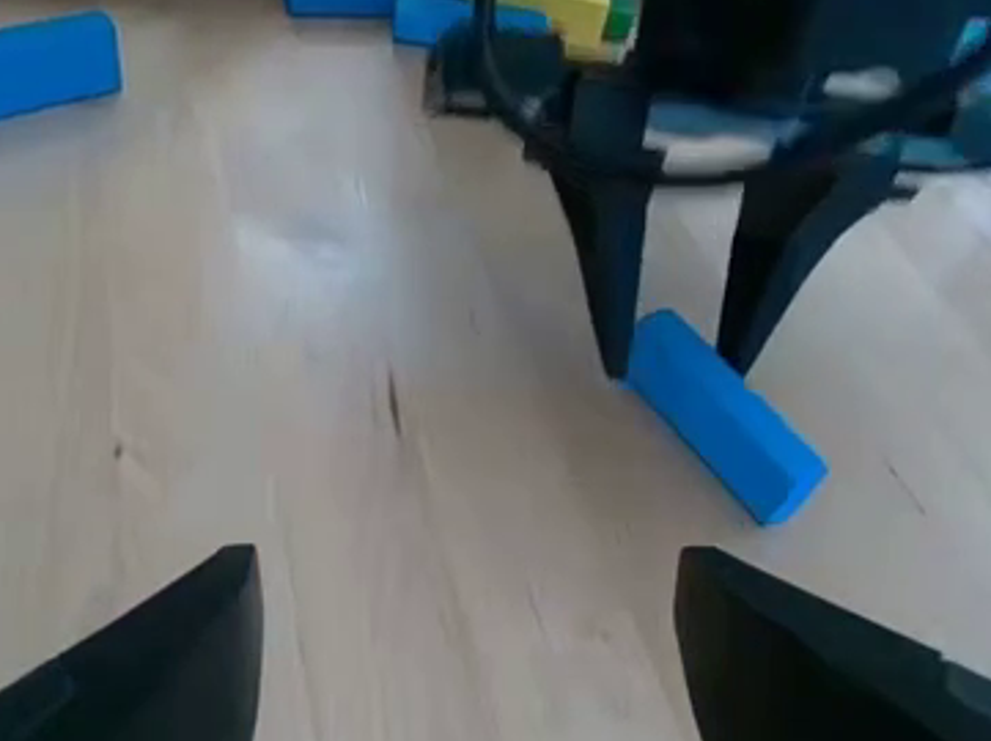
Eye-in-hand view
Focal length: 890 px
Input: Moving a pointer rightward across the image, is the yellow block seen at (x=572, y=4) reached after the blue bar block seen at (x=413, y=15)?
Output: Yes.
Input: Viewed from the camera, which direction does the long blue block seen at (x=341, y=1) move if it trades places with the yellow block seen at (x=572, y=4): right or left?
Output: Right.
